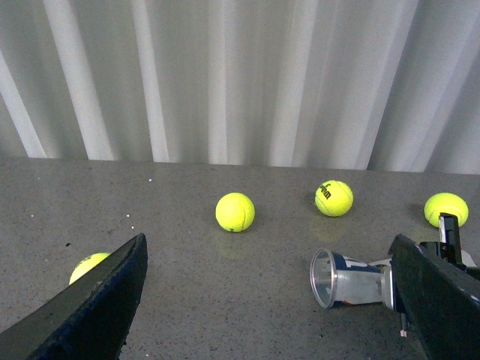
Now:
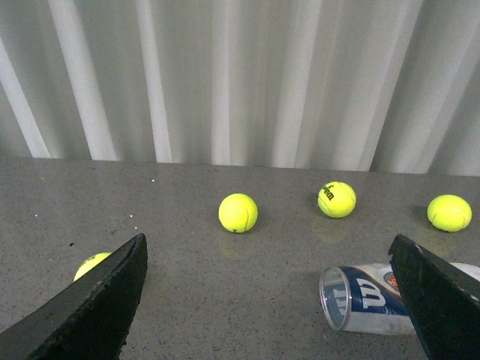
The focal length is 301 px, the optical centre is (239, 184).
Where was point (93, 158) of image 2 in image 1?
[89, 158]
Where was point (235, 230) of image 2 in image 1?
[232, 229]
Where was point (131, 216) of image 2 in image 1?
[128, 216]
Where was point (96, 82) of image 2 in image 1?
[92, 82]
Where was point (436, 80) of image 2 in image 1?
[433, 78]
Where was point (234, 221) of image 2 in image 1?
[231, 220]
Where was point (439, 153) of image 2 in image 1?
[436, 151]
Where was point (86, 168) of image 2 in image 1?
[83, 168]
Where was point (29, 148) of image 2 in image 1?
[25, 148]
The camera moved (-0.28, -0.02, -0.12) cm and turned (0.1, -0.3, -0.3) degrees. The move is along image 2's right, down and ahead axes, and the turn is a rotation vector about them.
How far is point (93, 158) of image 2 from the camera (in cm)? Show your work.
In image 1: (89, 158)
Lens distortion: small
With the camera's turn undone = (89, 158) rotated by (-0.1, 0.3, 0.3) degrees = (91, 158)
Shift in x = 91 - 93 = -2 px, too small to triangulate
Depth by eye ≈ 73.6 cm
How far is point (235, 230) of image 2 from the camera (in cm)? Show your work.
In image 1: (232, 229)
Lens distortion: small
With the camera's turn undone = (232, 229) rotated by (-0.1, 0.3, 0.3) degrees = (233, 229)
Shift in x = 233 - 235 = -2 px, too small to triangulate
Depth by eye ≈ 50.9 cm
